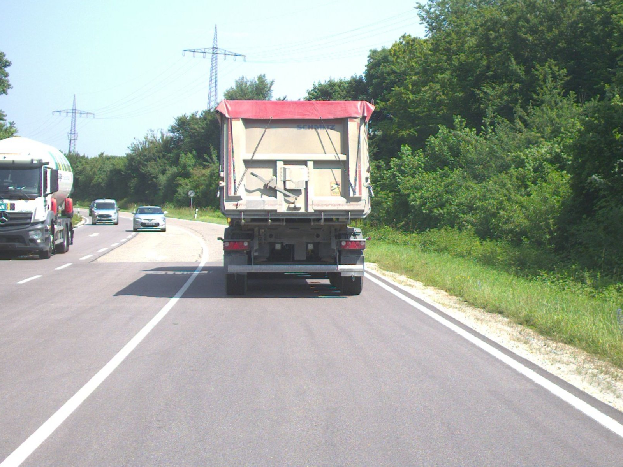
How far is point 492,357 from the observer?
1378 centimetres

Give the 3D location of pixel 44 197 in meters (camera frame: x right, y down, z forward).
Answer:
(-7.82, -1.04, 39.24)

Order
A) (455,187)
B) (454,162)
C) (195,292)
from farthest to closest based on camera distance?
(454,162)
(455,187)
(195,292)

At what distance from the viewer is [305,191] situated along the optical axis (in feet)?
72.0

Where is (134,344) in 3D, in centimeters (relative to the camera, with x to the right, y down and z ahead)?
(-196, 122, 1485)

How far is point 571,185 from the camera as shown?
37379 millimetres

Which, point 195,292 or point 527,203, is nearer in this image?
point 195,292

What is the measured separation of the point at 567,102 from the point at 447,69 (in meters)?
18.5

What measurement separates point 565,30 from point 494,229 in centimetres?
2009

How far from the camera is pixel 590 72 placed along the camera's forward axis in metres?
63.0

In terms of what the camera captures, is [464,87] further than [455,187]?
Yes

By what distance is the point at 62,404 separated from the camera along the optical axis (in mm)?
10381

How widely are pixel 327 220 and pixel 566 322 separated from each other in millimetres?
5899

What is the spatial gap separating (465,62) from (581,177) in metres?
27.6

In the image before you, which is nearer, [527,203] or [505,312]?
[505,312]

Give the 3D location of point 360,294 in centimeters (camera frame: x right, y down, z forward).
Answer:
(84, 103, 2291)

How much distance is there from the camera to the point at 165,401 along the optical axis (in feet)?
34.7

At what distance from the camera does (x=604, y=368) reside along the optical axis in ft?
44.5

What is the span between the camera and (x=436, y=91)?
65.7m

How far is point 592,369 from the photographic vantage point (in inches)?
529

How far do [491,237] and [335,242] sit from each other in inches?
856

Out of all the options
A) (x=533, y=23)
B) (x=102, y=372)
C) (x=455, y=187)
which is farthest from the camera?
(x=533, y=23)

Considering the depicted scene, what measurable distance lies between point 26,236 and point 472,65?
33909 millimetres
